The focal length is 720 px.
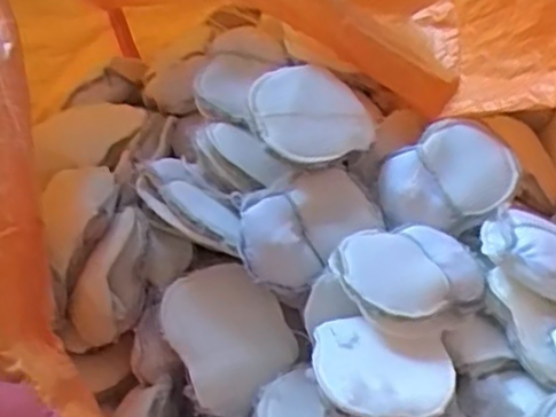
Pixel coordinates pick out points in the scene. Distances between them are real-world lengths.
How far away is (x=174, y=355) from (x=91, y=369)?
0.159 m

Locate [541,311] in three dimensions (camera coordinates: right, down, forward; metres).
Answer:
(0.290, 0.113, 0.787)

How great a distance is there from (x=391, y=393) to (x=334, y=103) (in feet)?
1.235

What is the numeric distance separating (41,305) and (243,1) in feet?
1.627

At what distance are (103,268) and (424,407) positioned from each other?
405 millimetres

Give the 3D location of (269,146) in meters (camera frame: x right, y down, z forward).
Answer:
(-0.010, -0.077, 0.878)

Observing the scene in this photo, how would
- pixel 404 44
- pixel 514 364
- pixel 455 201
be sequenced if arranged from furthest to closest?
1. pixel 404 44
2. pixel 455 201
3. pixel 514 364

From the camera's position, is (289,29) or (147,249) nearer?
(147,249)

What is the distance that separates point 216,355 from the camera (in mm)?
840

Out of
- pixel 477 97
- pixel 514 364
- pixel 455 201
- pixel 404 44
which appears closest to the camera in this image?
pixel 514 364

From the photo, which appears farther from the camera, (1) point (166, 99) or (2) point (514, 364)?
(1) point (166, 99)

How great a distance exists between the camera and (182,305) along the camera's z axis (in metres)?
0.857

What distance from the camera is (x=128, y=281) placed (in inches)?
33.62

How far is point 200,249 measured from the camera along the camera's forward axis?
0.929m

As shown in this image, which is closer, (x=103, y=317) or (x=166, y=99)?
(x=103, y=317)

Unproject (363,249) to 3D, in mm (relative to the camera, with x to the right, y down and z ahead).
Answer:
(98, 47, 820)

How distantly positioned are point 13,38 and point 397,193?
484 mm

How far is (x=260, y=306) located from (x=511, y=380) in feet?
0.972

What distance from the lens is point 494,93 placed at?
3.173ft

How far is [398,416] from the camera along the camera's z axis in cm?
69.7

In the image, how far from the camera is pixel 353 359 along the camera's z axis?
2.441 ft

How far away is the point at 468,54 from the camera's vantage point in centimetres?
102.0

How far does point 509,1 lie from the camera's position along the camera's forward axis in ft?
3.168
